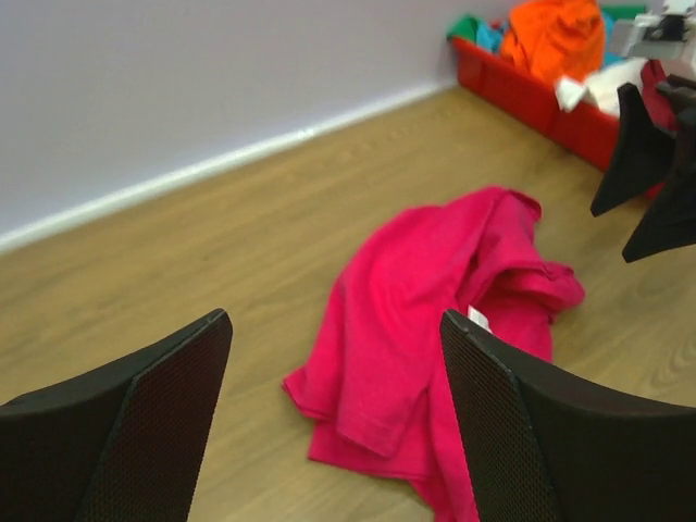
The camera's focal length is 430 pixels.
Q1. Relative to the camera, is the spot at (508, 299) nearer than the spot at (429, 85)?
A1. Yes

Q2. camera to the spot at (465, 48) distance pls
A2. 0.672 m

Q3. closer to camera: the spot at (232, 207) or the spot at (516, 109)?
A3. The spot at (232, 207)

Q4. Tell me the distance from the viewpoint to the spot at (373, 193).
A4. 0.560 m

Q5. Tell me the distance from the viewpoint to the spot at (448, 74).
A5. 0.742 m

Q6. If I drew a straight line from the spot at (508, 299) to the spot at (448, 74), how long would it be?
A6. 0.497 m

